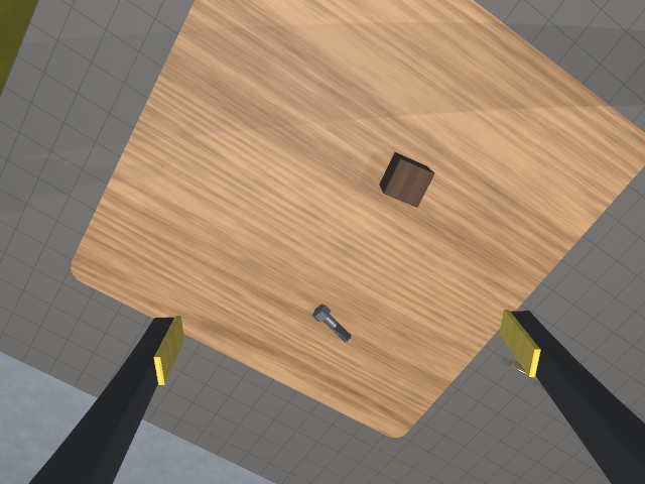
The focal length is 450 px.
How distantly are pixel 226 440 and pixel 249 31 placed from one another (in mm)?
430

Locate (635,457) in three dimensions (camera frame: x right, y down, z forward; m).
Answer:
(0.063, 0.043, 0.090)

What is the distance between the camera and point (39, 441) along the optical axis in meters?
1.664

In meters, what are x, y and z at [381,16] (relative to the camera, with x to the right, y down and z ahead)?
(0.047, -0.180, 0.361)

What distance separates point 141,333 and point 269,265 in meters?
0.156

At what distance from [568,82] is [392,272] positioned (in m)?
0.224

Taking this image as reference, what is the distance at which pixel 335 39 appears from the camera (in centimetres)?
36.6

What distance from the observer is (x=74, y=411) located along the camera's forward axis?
1.617 meters

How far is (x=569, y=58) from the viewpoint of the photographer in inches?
14.75

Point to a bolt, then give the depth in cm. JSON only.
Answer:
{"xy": [331, 322], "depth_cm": 44.7}

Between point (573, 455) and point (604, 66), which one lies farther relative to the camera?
point (573, 455)

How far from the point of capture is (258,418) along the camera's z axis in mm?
508

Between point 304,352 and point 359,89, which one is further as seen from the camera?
point 304,352

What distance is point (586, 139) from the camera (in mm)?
397

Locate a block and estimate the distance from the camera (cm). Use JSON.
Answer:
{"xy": [406, 179], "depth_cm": 37.6}

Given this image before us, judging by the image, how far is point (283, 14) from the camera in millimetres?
360

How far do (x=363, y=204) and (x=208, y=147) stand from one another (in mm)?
148

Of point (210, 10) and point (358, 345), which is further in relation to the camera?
point (358, 345)

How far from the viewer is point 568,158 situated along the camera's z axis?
1.322ft
